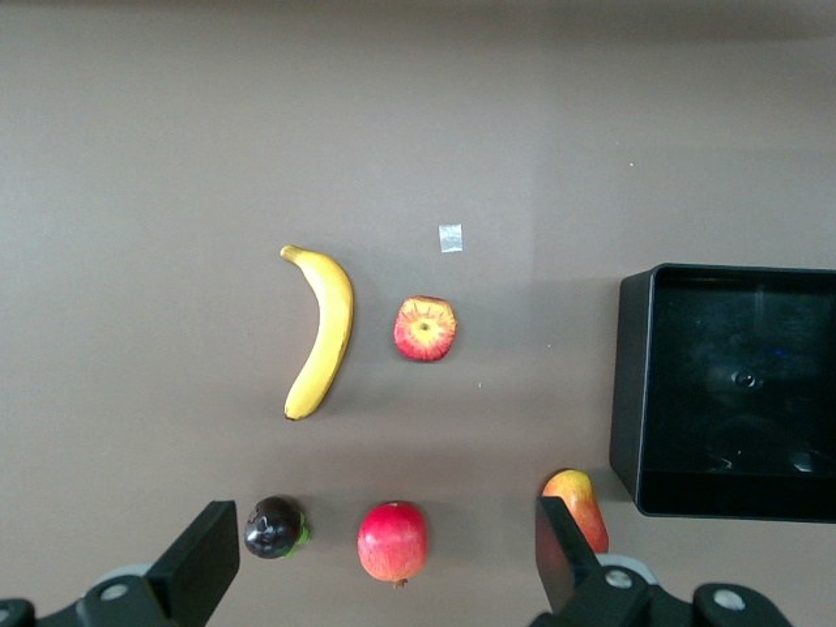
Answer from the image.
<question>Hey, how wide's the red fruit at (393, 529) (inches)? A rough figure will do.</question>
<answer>Around 3 in across.</answer>
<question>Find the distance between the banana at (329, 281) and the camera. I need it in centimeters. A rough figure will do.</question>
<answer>Maybe 54 cm.</answer>
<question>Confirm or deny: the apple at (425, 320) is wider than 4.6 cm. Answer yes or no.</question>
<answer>yes</answer>
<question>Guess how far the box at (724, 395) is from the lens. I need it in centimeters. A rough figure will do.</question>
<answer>The camera is 57 cm from the box at (724, 395).</answer>
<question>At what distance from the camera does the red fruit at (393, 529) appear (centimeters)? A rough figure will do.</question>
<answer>Roughly 52 cm.</answer>
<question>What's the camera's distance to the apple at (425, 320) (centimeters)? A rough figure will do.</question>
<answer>About 51 cm.</answer>
